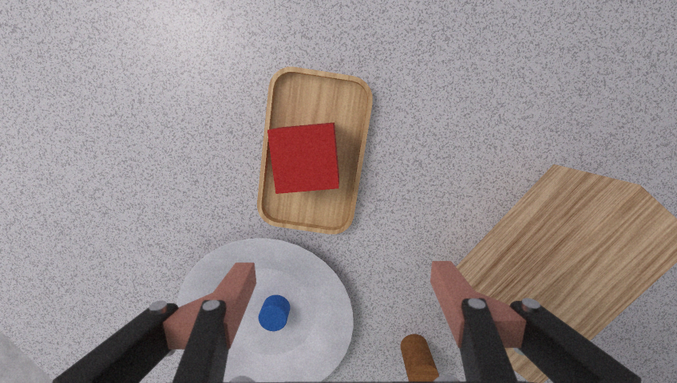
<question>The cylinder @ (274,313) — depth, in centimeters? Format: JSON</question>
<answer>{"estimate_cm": 33}</answer>
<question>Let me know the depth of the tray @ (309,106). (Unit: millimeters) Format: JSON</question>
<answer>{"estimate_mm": 312}</answer>
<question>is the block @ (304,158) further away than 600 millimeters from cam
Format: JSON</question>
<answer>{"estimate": false}</answer>
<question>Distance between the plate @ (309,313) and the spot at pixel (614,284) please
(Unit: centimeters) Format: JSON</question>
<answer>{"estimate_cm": 26}</answer>
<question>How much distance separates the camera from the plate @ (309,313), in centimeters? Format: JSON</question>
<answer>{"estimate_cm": 36}</answer>
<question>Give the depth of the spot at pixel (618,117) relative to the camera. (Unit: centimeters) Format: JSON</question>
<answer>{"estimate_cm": 31}</answer>
